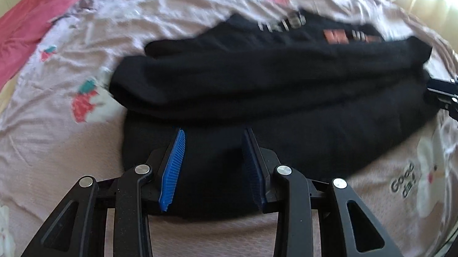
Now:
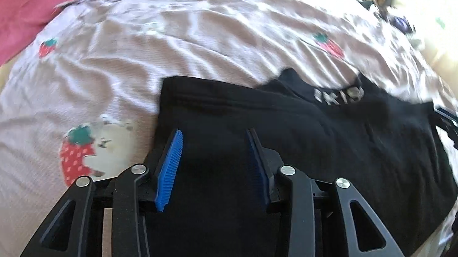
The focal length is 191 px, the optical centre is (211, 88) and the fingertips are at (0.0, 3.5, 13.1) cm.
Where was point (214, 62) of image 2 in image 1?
[180, 24]
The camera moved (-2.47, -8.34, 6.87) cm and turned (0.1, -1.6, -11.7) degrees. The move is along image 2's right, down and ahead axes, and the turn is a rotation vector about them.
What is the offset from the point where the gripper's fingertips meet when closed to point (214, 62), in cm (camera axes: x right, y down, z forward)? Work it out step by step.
Same point in image 1: (180, 24)
Lens distortion: too large to triangulate
Depth by eye ≈ 23.8 cm
Right of the camera = (x - centre x) * depth / focal length = (214 - 211) * 23.8 / 191 = 0.4 cm
Down from the camera = (y - centre y) * depth / focal length = (62 - 88) * 23.8 / 191 = -3.2 cm
From the fingertips = (right, down, depth) - fingertips = (0.4, -3.2, 23.8) - (0.0, 3.5, 13.1) = (0.4, -6.7, 10.7) cm
Between the fingers? no
